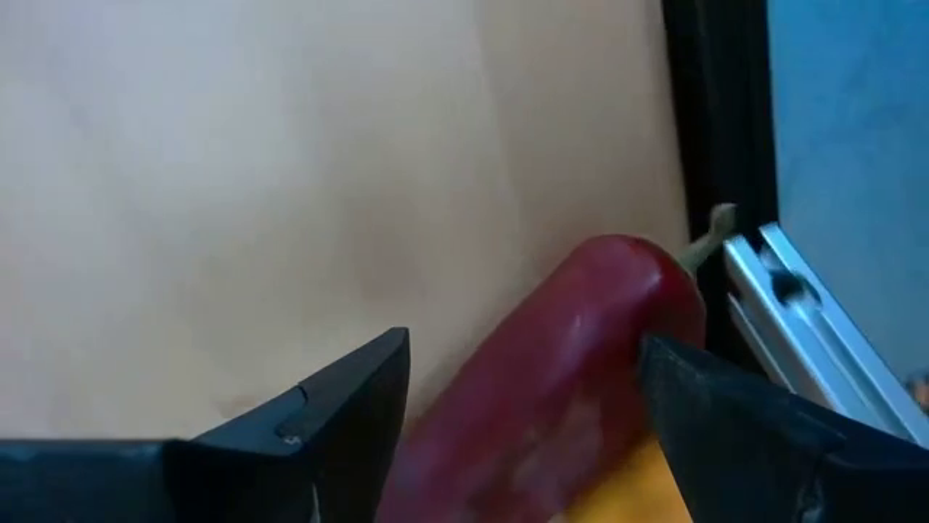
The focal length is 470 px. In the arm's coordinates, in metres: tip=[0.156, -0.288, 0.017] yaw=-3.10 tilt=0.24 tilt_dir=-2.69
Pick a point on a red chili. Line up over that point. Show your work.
Red chili: at (559, 362)
Going straight down, the gripper lands at: (481, 306)
Error right in the picture ≈ 0.013 m
Error up in the picture ≈ -0.006 m
Picture right, in the arm's axes = (cos(yaw), sin(yaw)) = (cos(-3.10), sin(-3.10)) = (-0.999, -0.042)
Picture up, in the arm's axes = (-sin(yaw), cos(yaw)) = (0.042, -0.999)
Move = error right * picture right + error up * picture up = 0.013 * (-0.999, -0.042) + (-0.006) * (0.042, -0.999) = (-0.013, 0.005) m
Goal = tip + move = (0.156, -0.288) + (-0.013, 0.005) = (0.143, -0.283) m
Length of the move = sqrt((-0.013)^2 + 0.005^2) = 0.014 m
Lined up to begin with (within 0.02 m)? 0.014 < 0.02, so yes
